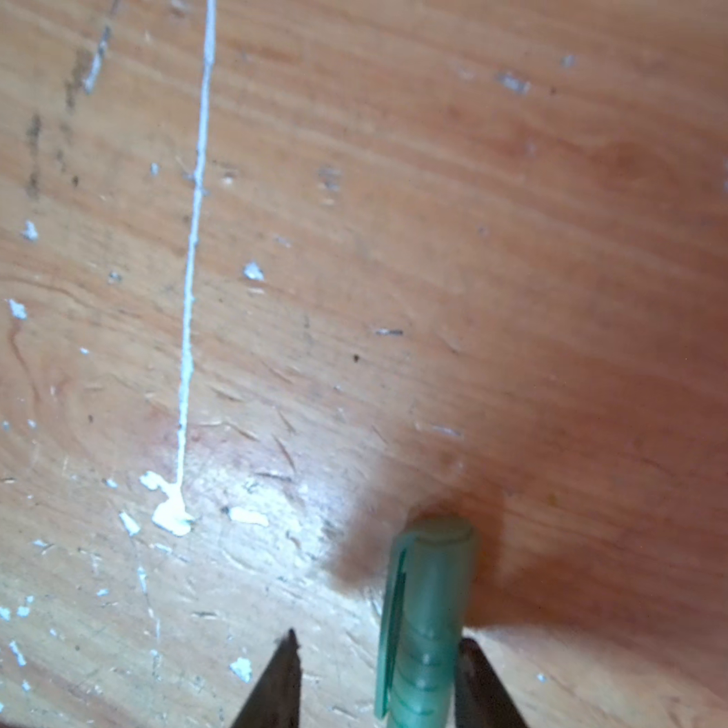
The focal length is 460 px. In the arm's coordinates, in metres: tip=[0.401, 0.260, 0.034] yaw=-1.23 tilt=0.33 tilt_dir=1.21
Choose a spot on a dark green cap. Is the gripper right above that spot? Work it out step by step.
Dark green cap: pixel (426, 644)
Where the gripper would land: (380, 640)
Gap right in the image ≈ 0.011 m
Gap up in the image ≈ 0.005 m
Image right, in the arm's axes = (cos(yaw), sin(yaw)) = (cos(-1.23), sin(-1.23)) = (0.334, -0.942)
Image up, in the arm's axes = (-sin(yaw), cos(yaw)) = (0.942, 0.334)
Move = gap right × image right + gap up × image up = 0.011 × (0.334, -0.942) + 0.005 × (0.942, 0.334) = (0.008, -0.009) m
New position = tip + move = (0.401, 0.260) + (0.008, -0.009) = (0.409, 0.251) m
Distance to move = √(0.008² + (-0.009)²) = 0.012 m
Lined up (within 0.02 m)? 0.012 < 0.02, so yes
